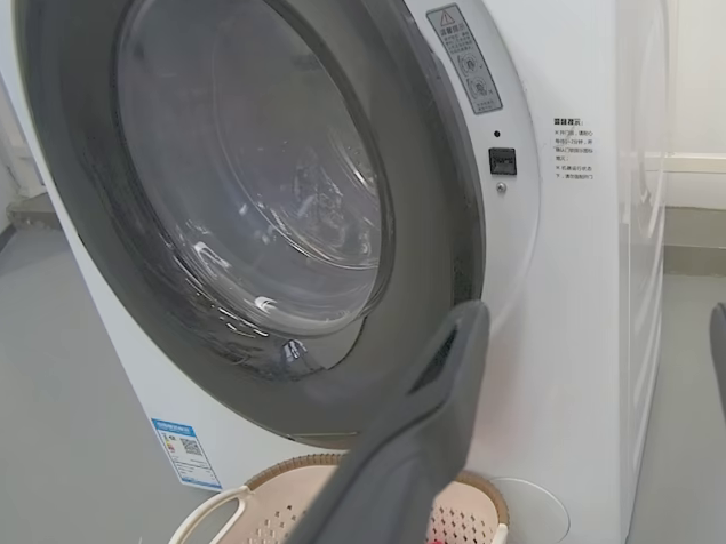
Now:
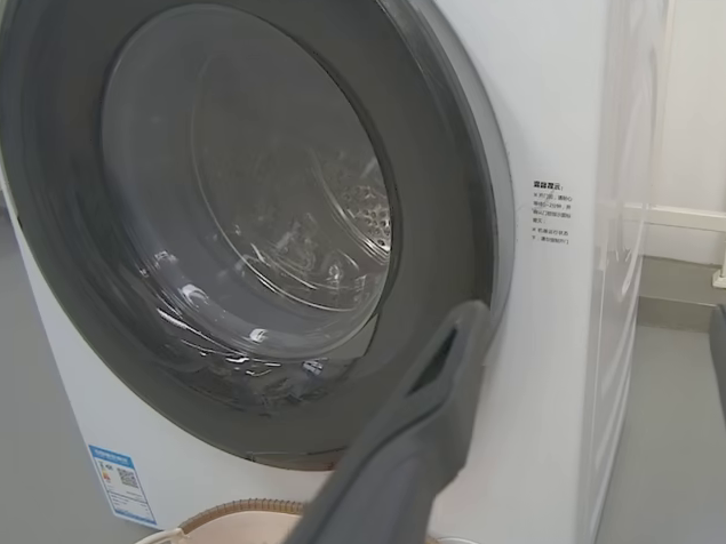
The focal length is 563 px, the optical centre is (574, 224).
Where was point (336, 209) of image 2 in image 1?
[354, 174]
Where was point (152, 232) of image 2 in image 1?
[185, 204]
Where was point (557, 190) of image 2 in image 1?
[578, 126]
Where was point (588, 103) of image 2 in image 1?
[600, 36]
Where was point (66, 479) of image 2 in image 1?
[132, 455]
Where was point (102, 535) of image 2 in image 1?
[172, 503]
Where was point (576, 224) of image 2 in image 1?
[600, 161]
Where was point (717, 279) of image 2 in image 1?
out of view
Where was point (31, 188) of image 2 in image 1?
[66, 174]
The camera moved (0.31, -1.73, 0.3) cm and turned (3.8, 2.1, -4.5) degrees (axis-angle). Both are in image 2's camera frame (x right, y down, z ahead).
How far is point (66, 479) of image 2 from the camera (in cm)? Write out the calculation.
Same point in image 1: (132, 455)
Lens distortion: too large to triangulate
Depth by eye: about 73.5 cm
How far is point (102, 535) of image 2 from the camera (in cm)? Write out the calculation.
Same point in image 1: (172, 503)
Lens distortion: too large to triangulate
Depth by eye: about 65.8 cm
